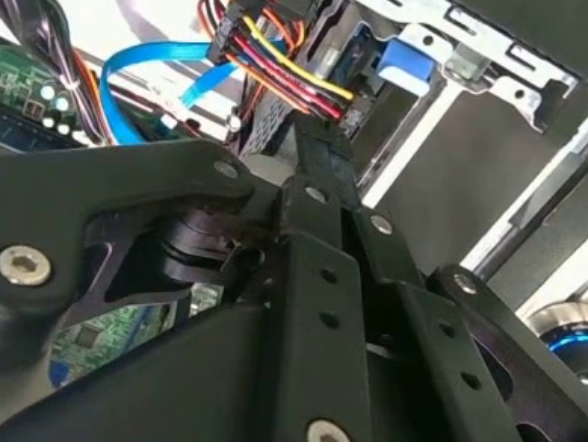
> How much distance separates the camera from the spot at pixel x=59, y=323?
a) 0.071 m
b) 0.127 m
a
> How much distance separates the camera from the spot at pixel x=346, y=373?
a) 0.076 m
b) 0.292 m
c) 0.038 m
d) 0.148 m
a
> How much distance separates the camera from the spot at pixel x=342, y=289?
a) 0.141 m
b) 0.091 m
b
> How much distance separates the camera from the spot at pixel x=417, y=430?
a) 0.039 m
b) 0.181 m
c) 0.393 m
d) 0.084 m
d
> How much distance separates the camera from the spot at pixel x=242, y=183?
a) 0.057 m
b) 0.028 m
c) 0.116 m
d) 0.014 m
c
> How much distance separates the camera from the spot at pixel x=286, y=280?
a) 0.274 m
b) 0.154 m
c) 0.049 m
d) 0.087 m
d
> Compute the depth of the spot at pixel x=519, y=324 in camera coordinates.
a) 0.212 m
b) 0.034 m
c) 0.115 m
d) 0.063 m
c
